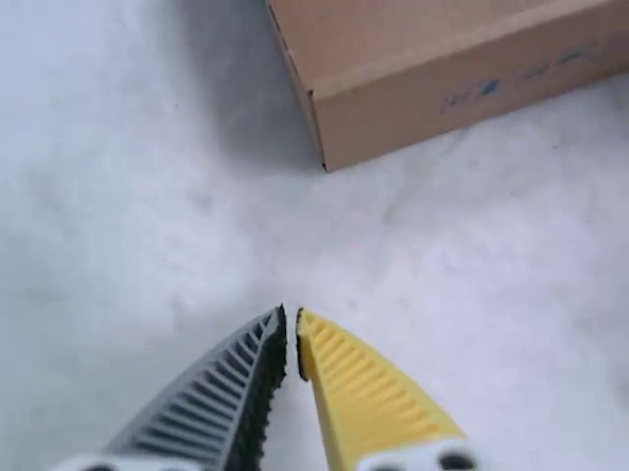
1. Of pixel (159, 121) and pixel (362, 365), which lies nearer to the camera?
pixel (362, 365)
2. Pixel (247, 92) and pixel (297, 440): which one is nearer to the camera?
pixel (297, 440)
3. So how far away from us is pixel (264, 153) in this picture?
15.3 cm
